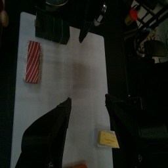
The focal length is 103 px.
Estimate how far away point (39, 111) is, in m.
0.275
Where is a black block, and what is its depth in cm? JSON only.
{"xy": [51, 29], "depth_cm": 29.0}
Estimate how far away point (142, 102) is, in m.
0.408
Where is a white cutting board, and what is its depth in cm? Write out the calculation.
Location: (72, 79)
Opposite edges: (16, 89), (107, 89)
Span in the image = 107 − 16 = 91 px
Actual span ≈ 29.1 cm
Distance from the camera = focal length × actual span / span in the image = 103 × 29.1 / 91 = 32.9 cm
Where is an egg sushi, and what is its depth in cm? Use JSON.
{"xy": [108, 138], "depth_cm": 31.5}
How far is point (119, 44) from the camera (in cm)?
46.1
